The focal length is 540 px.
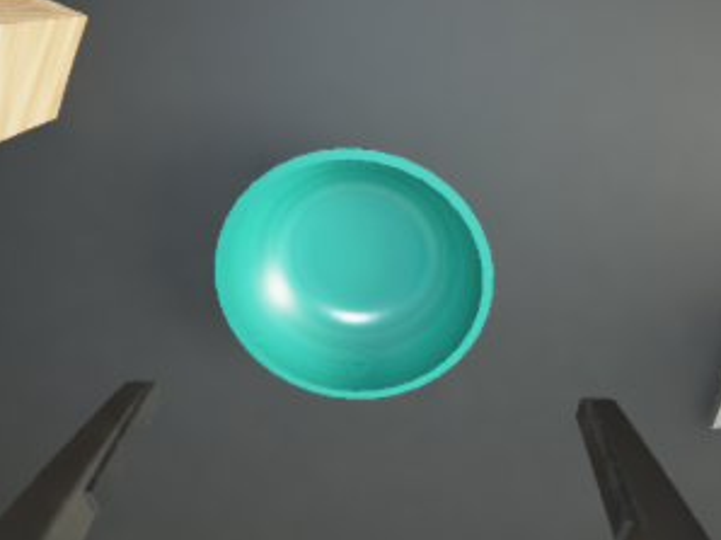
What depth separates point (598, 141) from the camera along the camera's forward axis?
163 millimetres

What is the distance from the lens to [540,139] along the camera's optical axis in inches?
6.50

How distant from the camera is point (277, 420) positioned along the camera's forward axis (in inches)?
8.90

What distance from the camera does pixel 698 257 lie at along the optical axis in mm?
178

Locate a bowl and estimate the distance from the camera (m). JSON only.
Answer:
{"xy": [354, 272], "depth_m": 0.187}

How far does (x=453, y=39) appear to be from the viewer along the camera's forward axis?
154 millimetres

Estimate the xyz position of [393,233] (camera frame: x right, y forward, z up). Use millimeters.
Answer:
(11, 180, 12)

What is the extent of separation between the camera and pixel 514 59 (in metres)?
0.155

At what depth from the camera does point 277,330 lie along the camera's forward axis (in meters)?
0.185

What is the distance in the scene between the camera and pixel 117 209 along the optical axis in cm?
18.8
